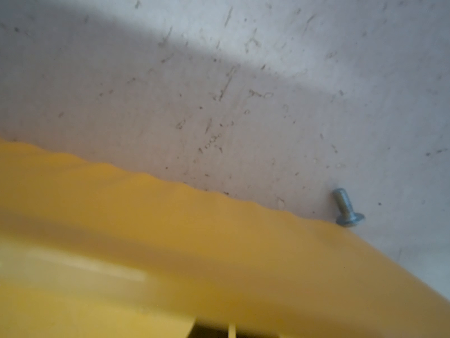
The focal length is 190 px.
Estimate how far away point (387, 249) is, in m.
0.099
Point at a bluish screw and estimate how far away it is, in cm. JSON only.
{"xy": [347, 208], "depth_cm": 9.1}
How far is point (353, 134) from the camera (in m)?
0.087
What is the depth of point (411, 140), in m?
0.088
